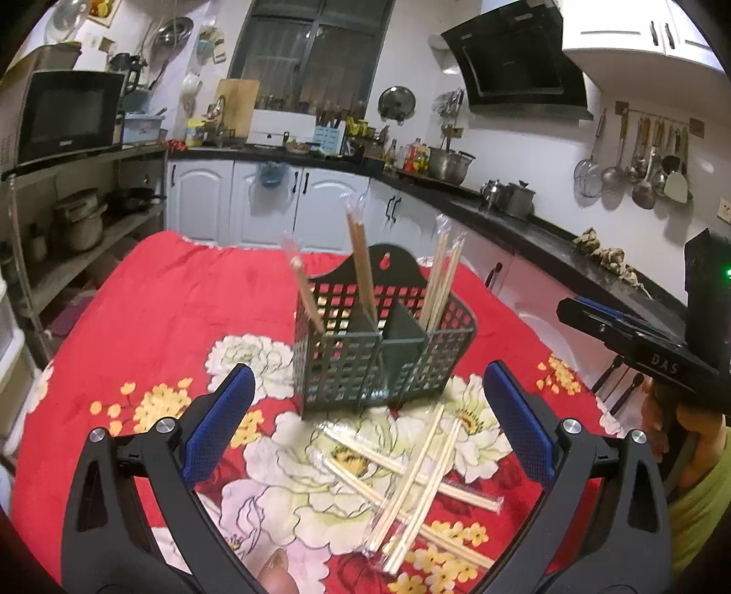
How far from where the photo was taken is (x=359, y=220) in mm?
249

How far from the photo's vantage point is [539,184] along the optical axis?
1079mm

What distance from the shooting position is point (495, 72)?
3.417 feet

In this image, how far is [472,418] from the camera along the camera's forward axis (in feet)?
0.979

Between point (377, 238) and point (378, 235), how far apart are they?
0.91 inches

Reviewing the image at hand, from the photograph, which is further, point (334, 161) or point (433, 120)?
point (433, 120)

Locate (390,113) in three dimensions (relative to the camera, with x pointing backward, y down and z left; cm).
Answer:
(-191.0, -140.7, -20.5)

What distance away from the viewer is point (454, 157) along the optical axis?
127.3 centimetres

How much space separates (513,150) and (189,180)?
1.822 meters

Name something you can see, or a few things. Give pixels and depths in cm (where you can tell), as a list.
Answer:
- dark grey two-compartment mesh basket (346, 362)
- red floral cloth (160, 311): 32.4 cm

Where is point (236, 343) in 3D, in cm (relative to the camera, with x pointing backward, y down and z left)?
(-31.8, 6.5, 15.9)

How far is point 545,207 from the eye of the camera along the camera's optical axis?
1057mm

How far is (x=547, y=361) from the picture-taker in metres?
0.411

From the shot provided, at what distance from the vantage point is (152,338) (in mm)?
280

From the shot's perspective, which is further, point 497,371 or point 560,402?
point 560,402

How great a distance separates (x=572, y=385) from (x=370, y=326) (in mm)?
400

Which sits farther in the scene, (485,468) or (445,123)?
(445,123)

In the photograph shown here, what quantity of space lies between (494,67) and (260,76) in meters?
1.706
